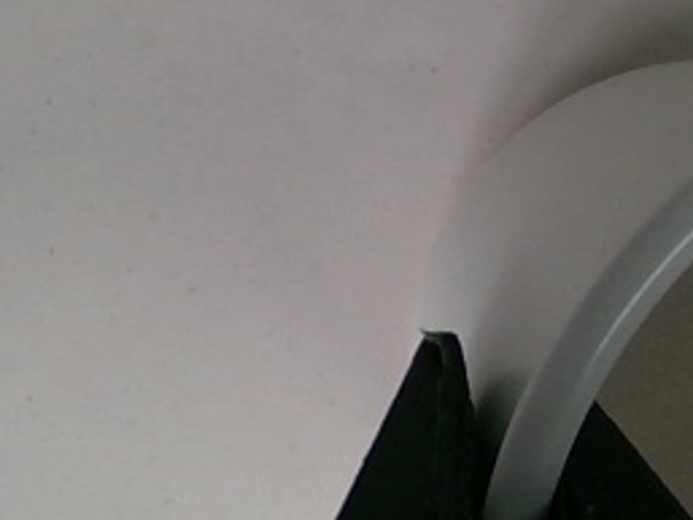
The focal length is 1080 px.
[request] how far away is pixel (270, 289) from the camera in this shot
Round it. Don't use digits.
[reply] Seventeen centimetres.
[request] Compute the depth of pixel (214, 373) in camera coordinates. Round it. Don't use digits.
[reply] Seventeen centimetres.
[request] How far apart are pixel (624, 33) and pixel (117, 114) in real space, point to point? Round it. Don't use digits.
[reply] Eight centimetres.
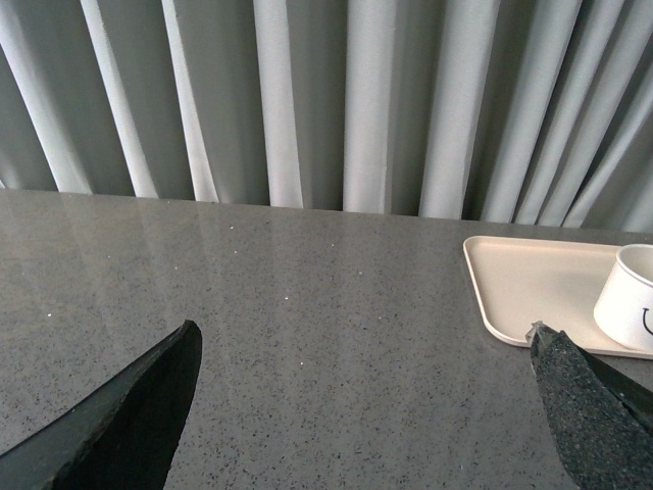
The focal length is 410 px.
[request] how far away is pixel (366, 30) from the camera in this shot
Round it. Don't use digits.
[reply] Fifty-three centimetres.
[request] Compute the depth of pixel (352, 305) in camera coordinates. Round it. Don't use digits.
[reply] Forty-eight centimetres.
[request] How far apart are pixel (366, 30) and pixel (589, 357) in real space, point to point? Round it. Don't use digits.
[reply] Fifty-five centimetres.
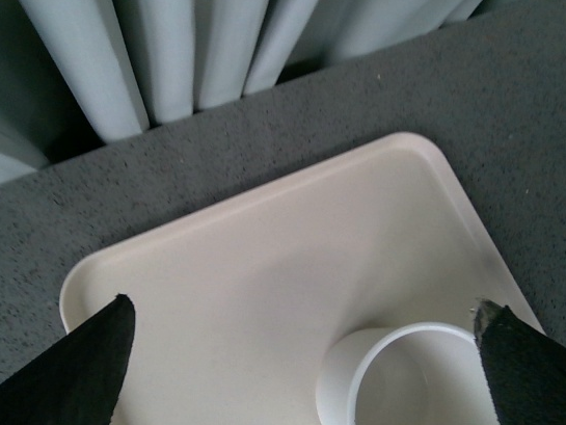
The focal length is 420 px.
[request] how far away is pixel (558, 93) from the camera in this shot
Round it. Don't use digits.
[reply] Forty-one centimetres.
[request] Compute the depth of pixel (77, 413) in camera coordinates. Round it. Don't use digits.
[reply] Seven centimetres.
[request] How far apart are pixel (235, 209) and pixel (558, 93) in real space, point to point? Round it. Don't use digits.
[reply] Thirty-four centimetres.
